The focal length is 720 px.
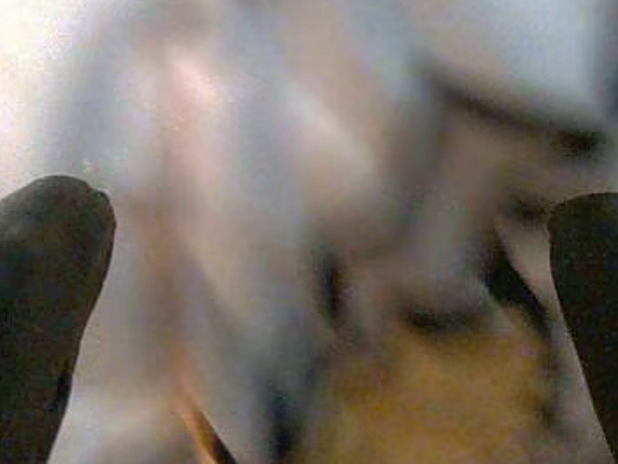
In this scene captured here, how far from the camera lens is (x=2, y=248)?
0.07 metres

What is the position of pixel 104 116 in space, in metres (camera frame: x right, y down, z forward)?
(-0.032, -0.018, 0.108)

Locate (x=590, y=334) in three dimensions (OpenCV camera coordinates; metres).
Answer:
(0.036, 0.013, 0.093)

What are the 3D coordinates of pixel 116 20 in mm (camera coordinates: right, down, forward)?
(-28, -31, 102)

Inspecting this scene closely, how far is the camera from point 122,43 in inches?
4.08

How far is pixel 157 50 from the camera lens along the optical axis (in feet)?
0.34

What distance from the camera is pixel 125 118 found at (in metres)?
0.11

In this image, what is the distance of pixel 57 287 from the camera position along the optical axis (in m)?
0.08

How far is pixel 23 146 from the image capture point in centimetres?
11.1

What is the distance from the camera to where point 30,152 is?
0.11m

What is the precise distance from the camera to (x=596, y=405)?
9.3cm

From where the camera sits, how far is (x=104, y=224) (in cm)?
9.8
